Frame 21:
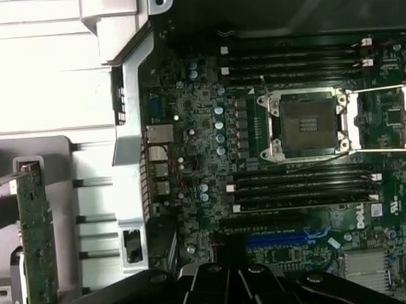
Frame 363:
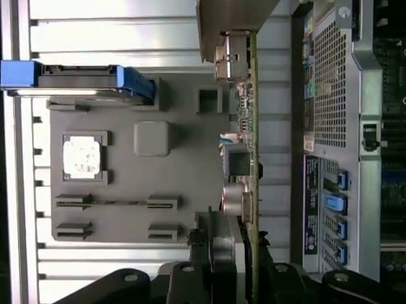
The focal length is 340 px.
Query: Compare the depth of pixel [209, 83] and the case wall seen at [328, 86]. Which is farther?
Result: Pixel [209, 83] is the farther one.
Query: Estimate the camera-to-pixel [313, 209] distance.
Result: It's 40.5 cm away.
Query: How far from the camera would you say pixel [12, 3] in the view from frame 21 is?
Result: Its depth is about 36.5 cm.
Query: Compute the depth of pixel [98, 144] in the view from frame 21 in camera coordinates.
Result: Roughly 37.3 cm from the viewpoint.
